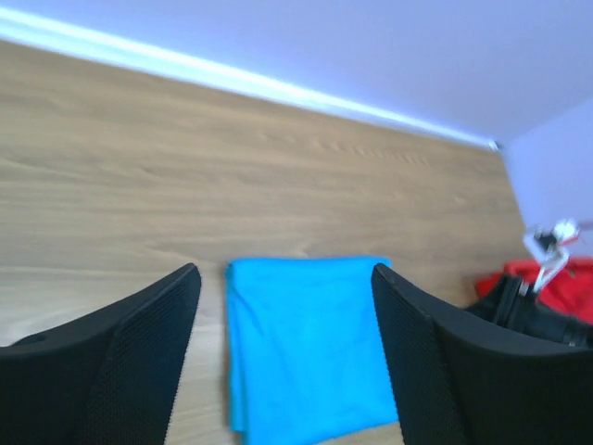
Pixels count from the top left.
**Tell me by how much the spot at pixel 344,325 is farther from the camera than the spot at pixel 264,354. [inches] No need to be exact. Return JSON.**
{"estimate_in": 3}

**What depth does the camera see the spot at pixel 166,370 at (inches)? No need to be exact. Return JSON.**
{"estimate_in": 4}

**What's the camera's distance to the spot at pixel 257,283 (inches)? No need to be exact. Return JSON.**
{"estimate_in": 16}

**Quick one: depth of the spot at pixel 95,150 (inches)? No need to be exact. Return JSON.**
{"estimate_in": 16}

**Is the spot at pixel 219,248 less than 7 inches out from the lens? Return JSON.**
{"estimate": false}

**So how far away from us is the spot at pixel 177,301 in this picture (inches)? No need to be exact. Return JSON.**
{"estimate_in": 5}

**What distance separates the spot at pixel 166,370 from the spot at pixel 95,150 (inches)? No need to be exact. Return JSON.**
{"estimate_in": 14}

**Roughly how far is the spot at pixel 344,325 from the spot at pixel 219,248 in the actual scene (inches)? No need to be exact. Return JSON.**
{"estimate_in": 7}

